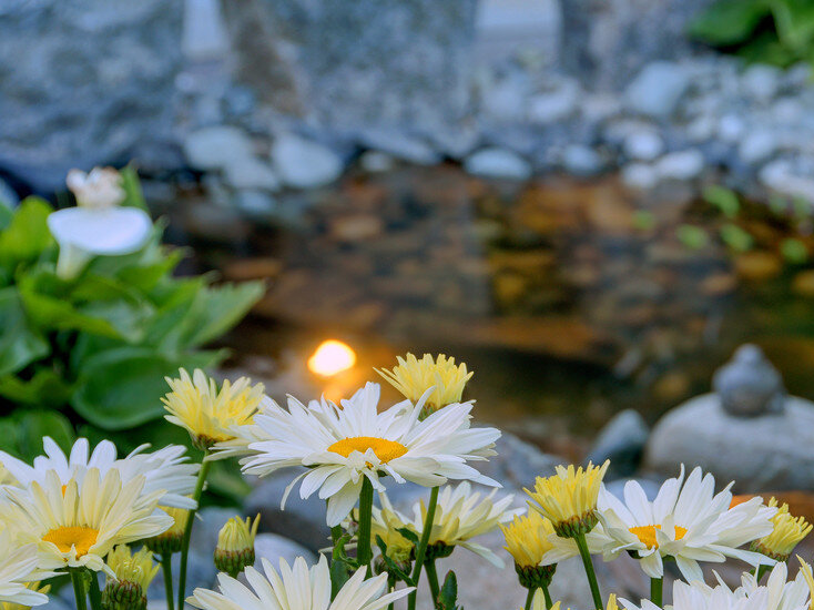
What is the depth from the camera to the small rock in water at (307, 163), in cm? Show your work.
Opposite edges: (272, 160), (343, 161)
Physical span across the line of sight ≈ 14.6 cm
Span in pixels = sqrt((343 - 272)^2 + (161 - 160)^2) = 71 px
Focal length ≈ 3310 px
Depth = focal length * physical span / span in pixels = 3310 * 14.6 / 71 = 680.6 cm
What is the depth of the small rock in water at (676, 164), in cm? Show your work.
Opposite edges: (655, 171), (705, 161)
Physical span across the line of sight ≈ 10.8 cm
Span in pixels = sqrt((705 - 655)^2 + (171 - 161)^2) = 51 px
Depth = focal length * physical span / span in pixels = 3310 * 10.8 / 51 = 700.9 cm
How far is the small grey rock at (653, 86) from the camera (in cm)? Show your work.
Opposite edges: (673, 62), (641, 114)
Physical span across the line of sight ≈ 13.6 cm
Span in pixels = sqrt((673 - 641)^2 + (114 - 62)^2) = 61 px
Depth = focal length * physical span / span in pixels = 3310 * 13.6 / 61 = 738.0 cm
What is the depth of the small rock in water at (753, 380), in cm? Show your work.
Opposite edges: (748, 344), (748, 417)
Physical span across the line of sight ≈ 8.6 cm
Span in pixels = 417 - 344 = 73 px
Depth = focal length * physical span / span in pixels = 3310 * 8.6 / 73 = 389.9 cm
